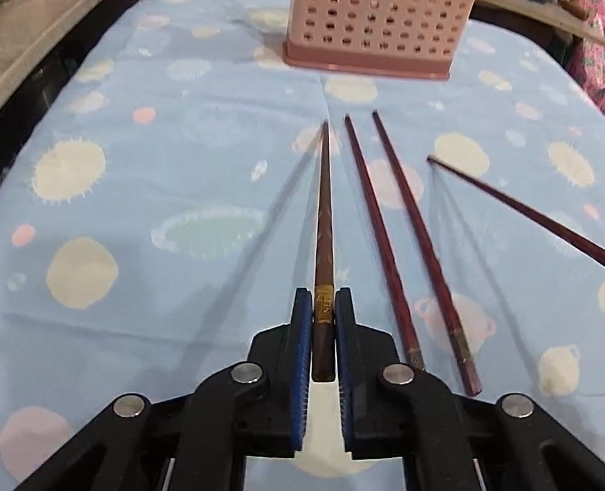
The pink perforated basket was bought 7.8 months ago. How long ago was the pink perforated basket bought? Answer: It was bought 7.8 months ago.
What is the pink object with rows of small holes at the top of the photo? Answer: A perforated plastic basket
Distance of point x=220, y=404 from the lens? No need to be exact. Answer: 3 inches
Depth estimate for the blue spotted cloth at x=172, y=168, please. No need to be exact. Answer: 10 inches
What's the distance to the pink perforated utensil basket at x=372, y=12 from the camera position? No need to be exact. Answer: 12 inches
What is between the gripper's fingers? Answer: A brown chopstick
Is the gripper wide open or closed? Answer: The gripper is nearly closed, with only a narrow gap between its fingers.
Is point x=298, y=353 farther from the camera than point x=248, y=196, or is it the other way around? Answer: Point x=248, y=196
